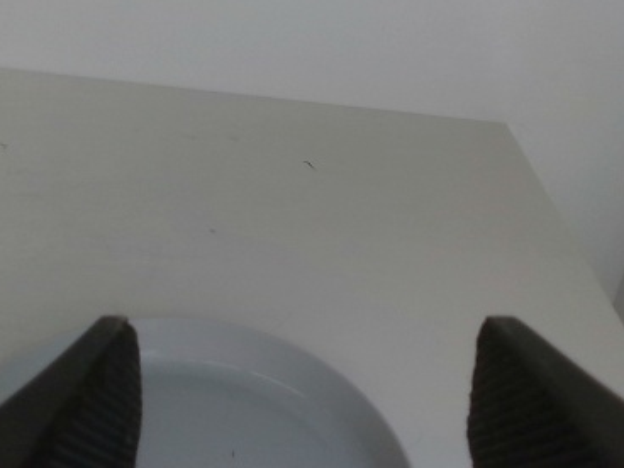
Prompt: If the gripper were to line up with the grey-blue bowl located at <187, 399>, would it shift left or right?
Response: left

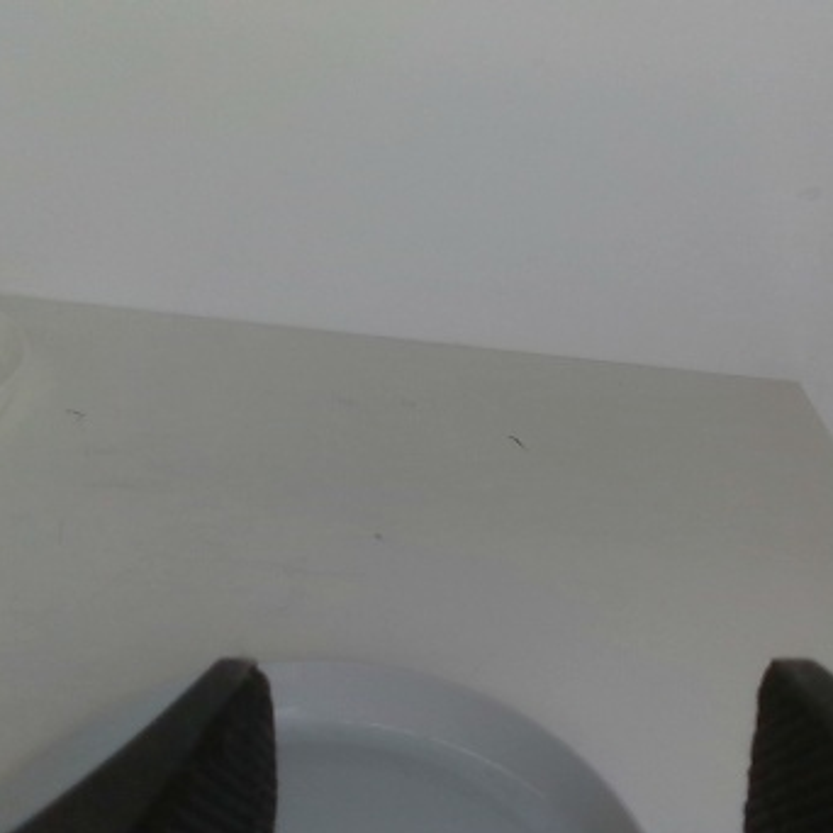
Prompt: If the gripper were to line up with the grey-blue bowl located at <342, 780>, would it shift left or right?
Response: left

